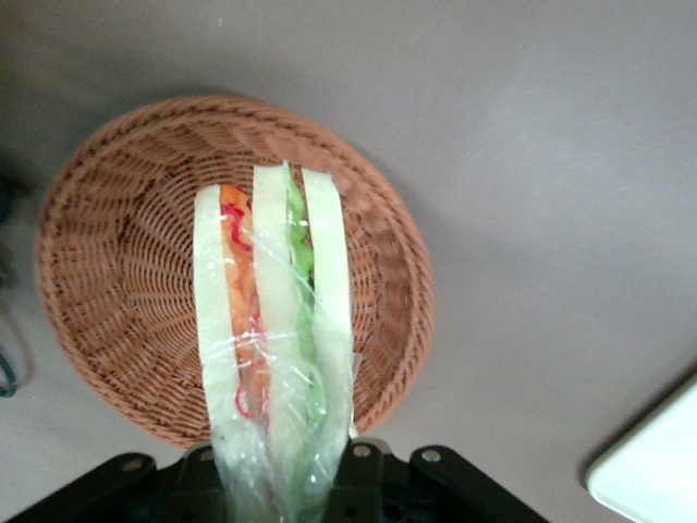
The basket at pixel x=120, y=272 or the sandwich at pixel x=272, y=305, which one's closer?
Answer: sandwich
If you measured straight from the point at x=640, y=196 to the sandwich at pixel x=272, y=305 with a ruler, what would you get (metres)? Roughly is fine. Number only.
Answer: 0.32
checking depth order, the point at x=313, y=366 or the point at x=640, y=196 nearer the camera?
Answer: point at x=313, y=366
What distance separates the point at x=337, y=88 from the camera (metres)? Roughly is fine. Number only.
Answer: 0.30
